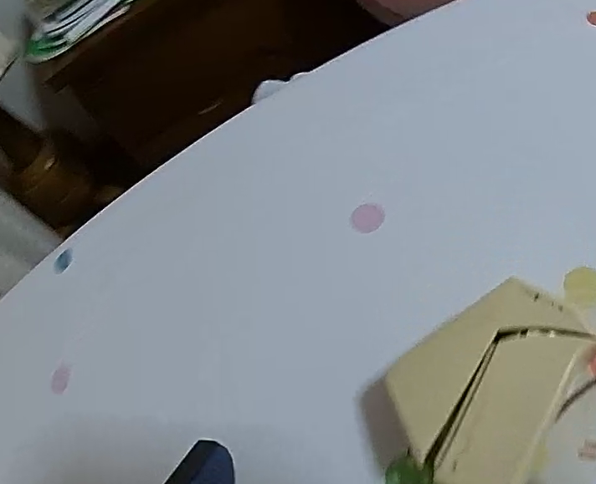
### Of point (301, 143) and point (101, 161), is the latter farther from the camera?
yep

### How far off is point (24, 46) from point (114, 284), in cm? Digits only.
78.5

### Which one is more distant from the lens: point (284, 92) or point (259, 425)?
point (284, 92)

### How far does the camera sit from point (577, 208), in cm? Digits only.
16.3

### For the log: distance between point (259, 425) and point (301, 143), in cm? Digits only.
11.5

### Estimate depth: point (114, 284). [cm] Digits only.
21.7

